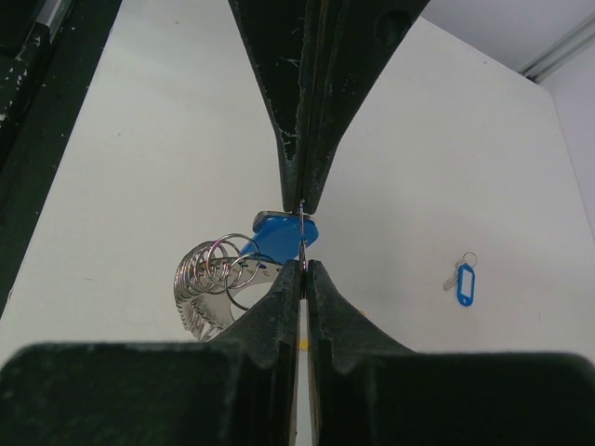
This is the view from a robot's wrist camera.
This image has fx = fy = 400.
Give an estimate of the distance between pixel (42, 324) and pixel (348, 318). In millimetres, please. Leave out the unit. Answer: 236
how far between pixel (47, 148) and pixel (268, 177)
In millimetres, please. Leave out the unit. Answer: 174
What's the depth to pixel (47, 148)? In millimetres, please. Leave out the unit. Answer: 302
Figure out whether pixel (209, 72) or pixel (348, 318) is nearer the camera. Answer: pixel (348, 318)
